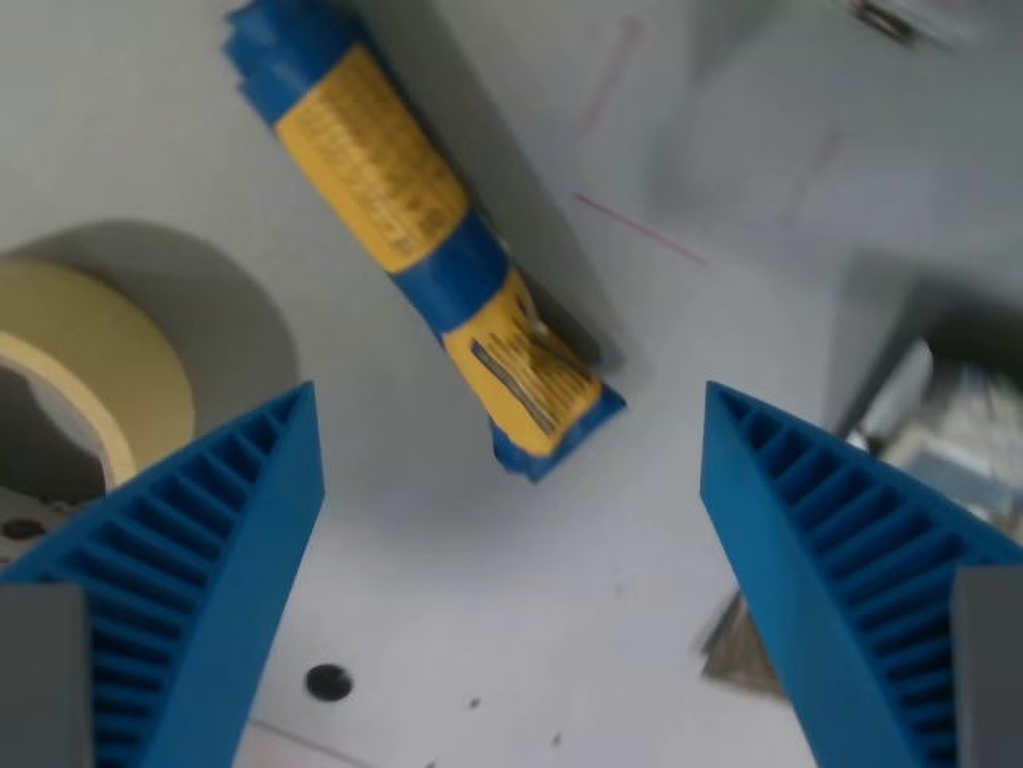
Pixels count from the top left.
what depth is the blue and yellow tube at about 239 millimeters
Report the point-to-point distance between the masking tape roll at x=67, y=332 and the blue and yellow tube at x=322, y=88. about 98 millimeters
